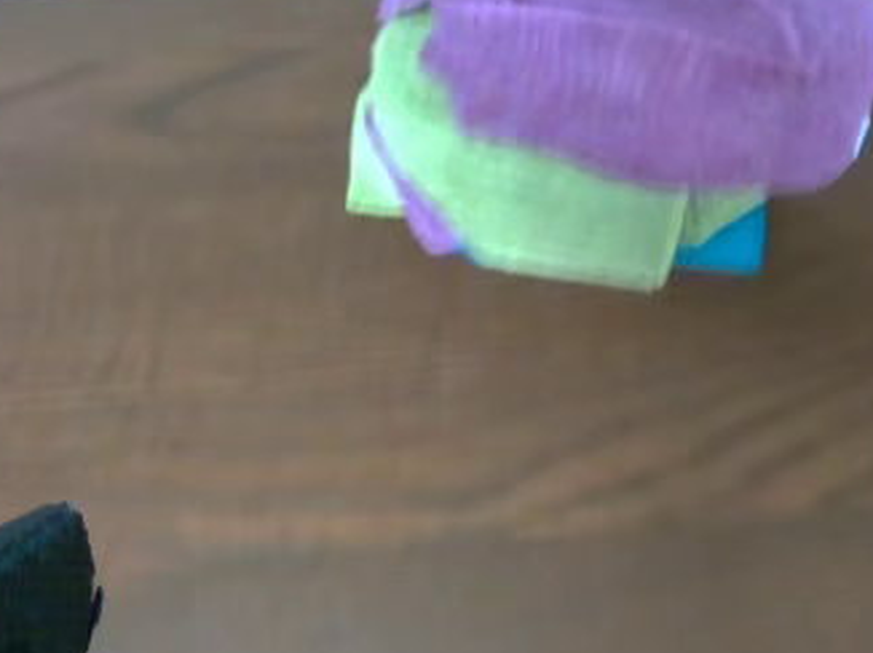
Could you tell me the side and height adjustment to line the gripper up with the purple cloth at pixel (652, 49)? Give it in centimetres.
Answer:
5.2 cm to the right and 1.2 cm up should do it.
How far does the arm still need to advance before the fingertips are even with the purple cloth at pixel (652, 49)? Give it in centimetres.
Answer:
25.9 cm.
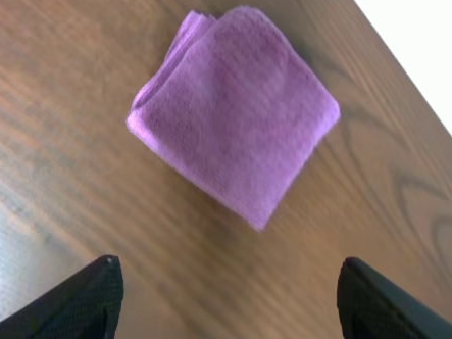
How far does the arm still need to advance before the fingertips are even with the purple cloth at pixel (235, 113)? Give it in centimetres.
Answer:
16.2 cm.
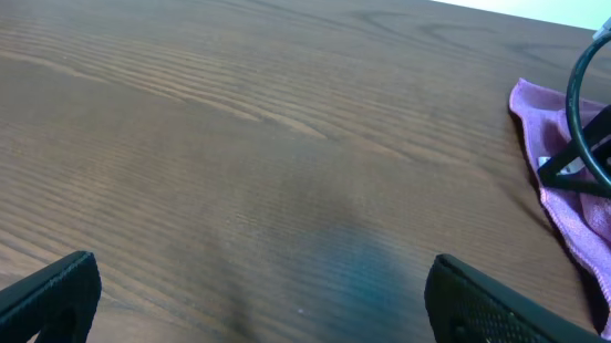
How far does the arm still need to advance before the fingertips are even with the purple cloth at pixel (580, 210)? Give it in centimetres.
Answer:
14.8 cm.
